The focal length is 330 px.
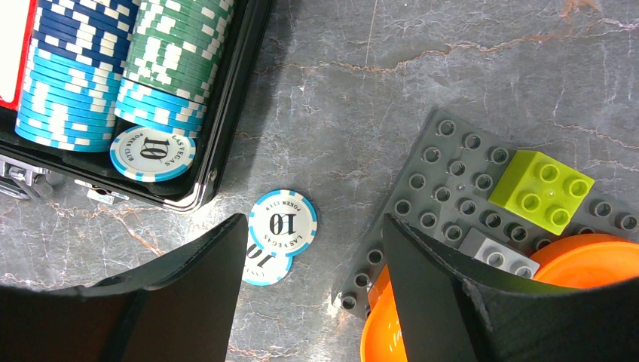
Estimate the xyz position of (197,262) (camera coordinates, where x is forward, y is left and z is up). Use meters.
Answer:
(0.089, 0.033, -0.022)

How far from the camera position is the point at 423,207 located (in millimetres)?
181

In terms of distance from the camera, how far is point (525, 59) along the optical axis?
0.176 metres

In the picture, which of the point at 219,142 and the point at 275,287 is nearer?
the point at 219,142

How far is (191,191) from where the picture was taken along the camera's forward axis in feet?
0.523

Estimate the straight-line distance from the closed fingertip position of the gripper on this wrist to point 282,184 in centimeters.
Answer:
5.0

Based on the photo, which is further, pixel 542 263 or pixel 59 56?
pixel 542 263

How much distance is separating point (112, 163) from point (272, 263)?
101mm

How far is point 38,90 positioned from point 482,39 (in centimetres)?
21.8

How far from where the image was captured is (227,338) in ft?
0.377

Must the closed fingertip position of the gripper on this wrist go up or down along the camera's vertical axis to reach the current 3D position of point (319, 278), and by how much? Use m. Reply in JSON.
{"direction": "down", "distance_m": 0.042}

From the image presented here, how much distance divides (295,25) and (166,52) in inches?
2.88

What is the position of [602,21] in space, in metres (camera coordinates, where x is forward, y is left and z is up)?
(0.172, -0.151, 0.085)

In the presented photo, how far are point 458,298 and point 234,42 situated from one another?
13.7 cm

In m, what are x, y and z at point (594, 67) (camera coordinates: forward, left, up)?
(0.175, -0.150, 0.062)

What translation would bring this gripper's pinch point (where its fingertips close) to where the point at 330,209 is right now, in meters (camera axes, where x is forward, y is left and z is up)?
(0.044, -0.009, 0.001)

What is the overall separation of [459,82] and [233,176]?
0.457 feet

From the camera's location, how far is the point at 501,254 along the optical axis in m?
0.161

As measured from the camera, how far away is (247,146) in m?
0.190

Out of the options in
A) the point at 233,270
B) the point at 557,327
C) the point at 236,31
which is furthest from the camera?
the point at 236,31

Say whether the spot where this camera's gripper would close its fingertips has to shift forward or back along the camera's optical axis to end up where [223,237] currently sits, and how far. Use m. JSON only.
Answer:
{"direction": "back", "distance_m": 0.039}

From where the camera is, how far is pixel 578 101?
0.178 metres

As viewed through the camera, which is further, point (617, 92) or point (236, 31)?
point (617, 92)

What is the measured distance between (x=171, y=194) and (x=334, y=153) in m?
0.089

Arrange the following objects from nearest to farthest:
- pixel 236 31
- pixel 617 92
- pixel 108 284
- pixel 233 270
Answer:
pixel 108 284, pixel 233 270, pixel 236 31, pixel 617 92

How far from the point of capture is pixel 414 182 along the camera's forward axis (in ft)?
0.591

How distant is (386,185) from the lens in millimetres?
190
